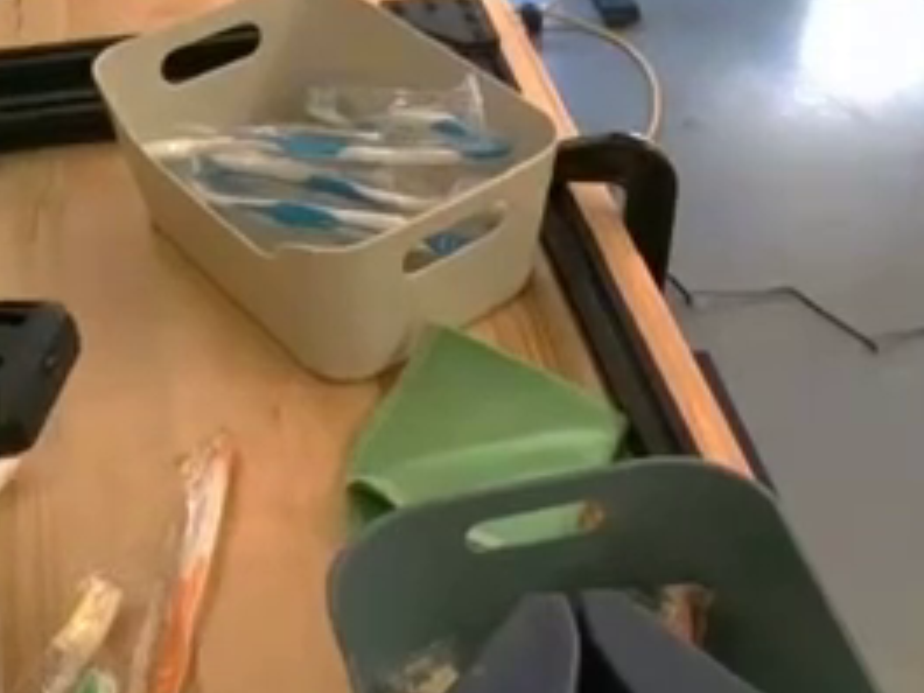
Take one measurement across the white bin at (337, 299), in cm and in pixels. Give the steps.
True size ≈ 15.5 cm
Edges: (214, 275), (433, 39)
Apparent size = √((433 - 214)² + (275 - 39)²) = 322 px
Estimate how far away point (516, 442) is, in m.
0.453
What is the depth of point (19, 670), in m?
0.398
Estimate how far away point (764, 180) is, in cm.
200.8
